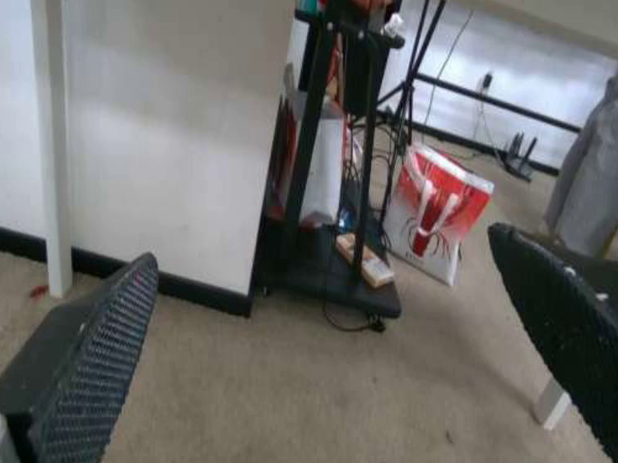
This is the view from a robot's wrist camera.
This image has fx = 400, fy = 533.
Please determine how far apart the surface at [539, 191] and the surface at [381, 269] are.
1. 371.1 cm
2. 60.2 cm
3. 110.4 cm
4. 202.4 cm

4

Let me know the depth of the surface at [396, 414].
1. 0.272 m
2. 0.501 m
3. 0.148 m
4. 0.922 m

4

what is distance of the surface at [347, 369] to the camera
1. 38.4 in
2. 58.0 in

1

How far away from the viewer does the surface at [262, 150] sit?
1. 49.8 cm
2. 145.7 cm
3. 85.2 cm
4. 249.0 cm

3

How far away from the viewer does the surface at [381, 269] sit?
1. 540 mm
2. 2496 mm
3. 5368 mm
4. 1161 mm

4

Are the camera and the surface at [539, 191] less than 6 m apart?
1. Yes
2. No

1

